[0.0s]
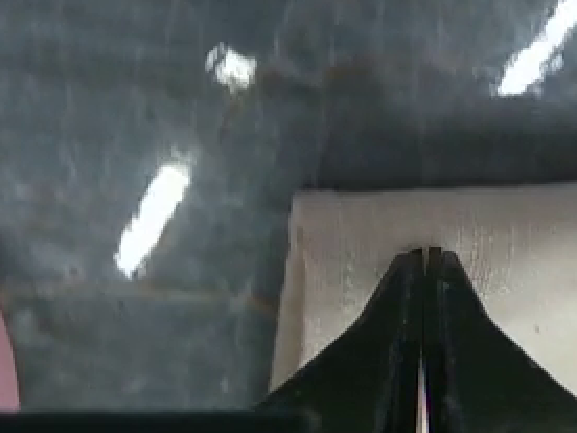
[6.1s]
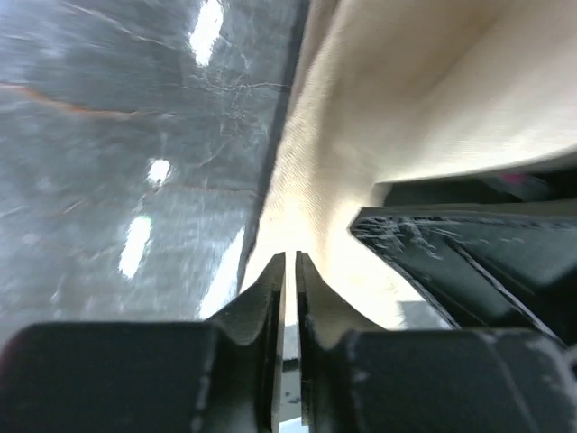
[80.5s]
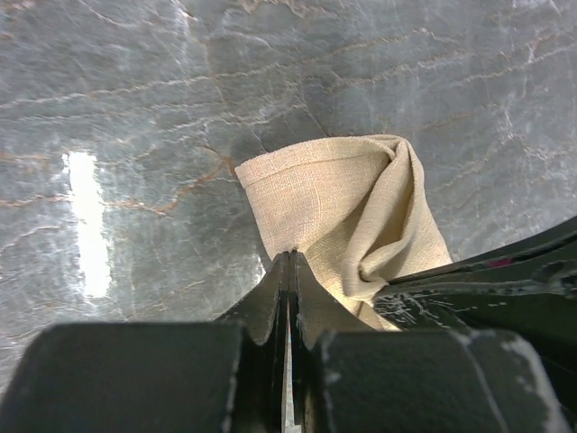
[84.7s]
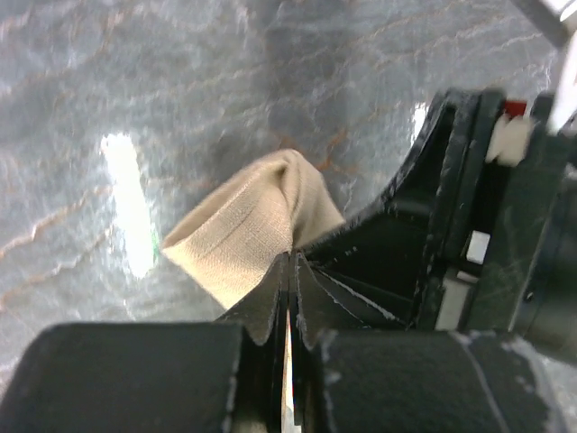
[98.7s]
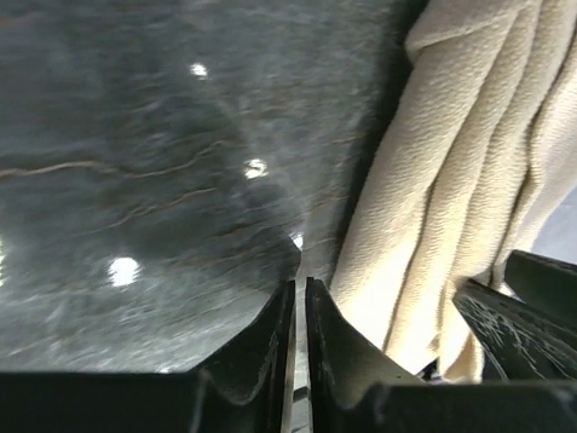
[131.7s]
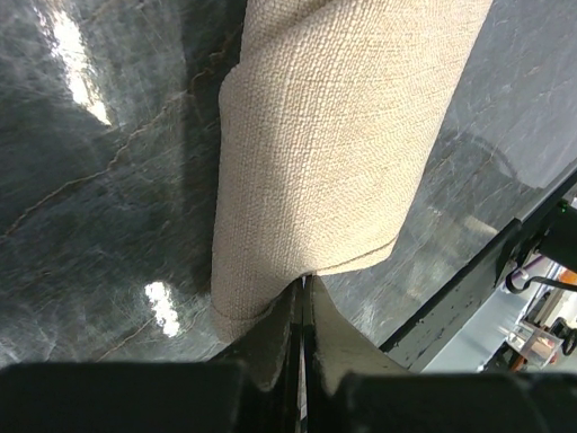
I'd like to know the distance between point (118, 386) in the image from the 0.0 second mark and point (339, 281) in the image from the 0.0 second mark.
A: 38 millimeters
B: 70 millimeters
B
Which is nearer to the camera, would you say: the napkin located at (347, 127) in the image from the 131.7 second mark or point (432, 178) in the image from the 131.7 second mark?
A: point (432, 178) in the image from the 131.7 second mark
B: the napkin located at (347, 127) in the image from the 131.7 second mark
B
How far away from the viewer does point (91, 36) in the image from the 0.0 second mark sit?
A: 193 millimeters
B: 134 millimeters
B
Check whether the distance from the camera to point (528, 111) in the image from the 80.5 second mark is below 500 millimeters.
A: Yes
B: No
A
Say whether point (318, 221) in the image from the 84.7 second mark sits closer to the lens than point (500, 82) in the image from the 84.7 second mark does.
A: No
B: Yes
B
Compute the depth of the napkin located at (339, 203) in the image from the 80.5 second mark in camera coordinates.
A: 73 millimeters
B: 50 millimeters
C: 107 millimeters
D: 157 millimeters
D
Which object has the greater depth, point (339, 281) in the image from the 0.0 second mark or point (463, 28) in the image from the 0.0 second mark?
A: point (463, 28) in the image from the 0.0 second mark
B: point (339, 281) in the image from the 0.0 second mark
B
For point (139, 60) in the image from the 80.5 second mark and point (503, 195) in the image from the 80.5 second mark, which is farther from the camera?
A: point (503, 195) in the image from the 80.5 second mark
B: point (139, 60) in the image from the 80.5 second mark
A
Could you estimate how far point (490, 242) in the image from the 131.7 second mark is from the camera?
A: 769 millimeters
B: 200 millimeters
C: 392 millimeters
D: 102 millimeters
C
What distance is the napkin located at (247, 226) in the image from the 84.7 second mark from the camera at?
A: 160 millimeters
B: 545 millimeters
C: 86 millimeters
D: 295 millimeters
A
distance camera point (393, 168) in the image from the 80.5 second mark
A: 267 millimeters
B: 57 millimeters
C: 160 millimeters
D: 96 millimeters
C
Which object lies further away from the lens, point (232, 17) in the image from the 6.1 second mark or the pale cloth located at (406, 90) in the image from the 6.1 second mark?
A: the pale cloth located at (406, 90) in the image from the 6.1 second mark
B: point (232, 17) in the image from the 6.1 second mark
A
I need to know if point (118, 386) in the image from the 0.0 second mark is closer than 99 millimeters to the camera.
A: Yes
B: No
B
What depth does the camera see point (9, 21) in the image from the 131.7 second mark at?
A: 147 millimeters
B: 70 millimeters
B
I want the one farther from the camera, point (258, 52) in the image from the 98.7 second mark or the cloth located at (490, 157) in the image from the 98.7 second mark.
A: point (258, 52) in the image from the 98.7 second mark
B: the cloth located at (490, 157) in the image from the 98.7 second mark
B
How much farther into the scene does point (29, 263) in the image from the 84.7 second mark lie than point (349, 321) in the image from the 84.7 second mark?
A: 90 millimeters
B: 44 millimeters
A
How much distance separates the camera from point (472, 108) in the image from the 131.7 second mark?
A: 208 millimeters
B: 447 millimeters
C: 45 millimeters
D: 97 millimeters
A
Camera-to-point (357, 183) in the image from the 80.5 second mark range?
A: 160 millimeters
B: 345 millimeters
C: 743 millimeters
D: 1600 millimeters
A
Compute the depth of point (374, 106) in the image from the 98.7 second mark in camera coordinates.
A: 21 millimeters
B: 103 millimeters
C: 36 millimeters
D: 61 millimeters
B
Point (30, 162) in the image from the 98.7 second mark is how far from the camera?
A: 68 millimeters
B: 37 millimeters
A
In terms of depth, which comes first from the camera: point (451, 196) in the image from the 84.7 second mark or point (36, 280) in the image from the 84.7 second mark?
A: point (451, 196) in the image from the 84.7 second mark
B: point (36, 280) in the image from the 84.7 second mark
A
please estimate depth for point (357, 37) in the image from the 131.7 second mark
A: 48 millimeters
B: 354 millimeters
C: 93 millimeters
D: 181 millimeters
C
